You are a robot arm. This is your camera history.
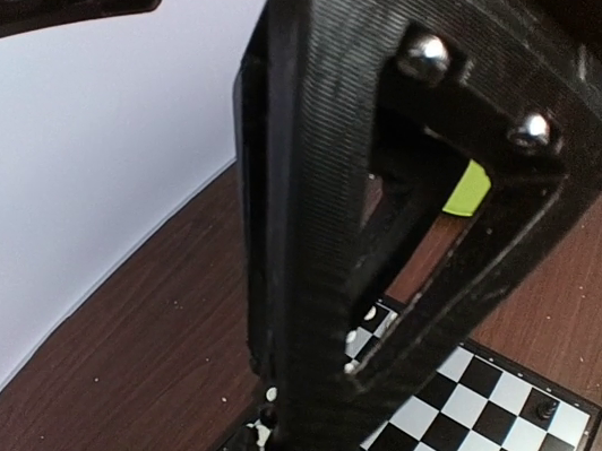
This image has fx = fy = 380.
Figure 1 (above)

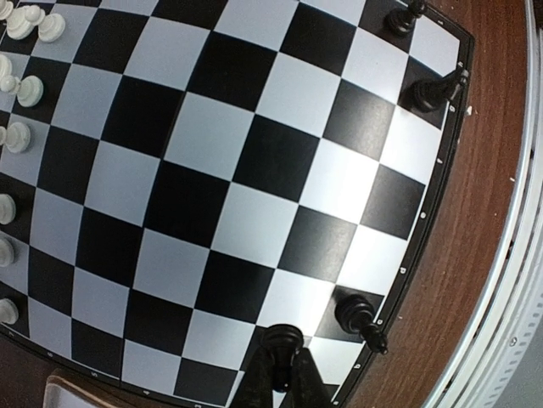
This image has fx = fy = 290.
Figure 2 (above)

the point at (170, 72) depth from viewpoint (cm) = 11.0
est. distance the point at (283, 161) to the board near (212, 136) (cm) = 3.3
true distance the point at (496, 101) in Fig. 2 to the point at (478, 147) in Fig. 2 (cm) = 4.4
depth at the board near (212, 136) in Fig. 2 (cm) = 11.8
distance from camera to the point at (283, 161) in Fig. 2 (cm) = 12.4
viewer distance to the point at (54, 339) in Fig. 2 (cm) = 11.9
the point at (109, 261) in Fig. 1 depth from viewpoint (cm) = 54.9
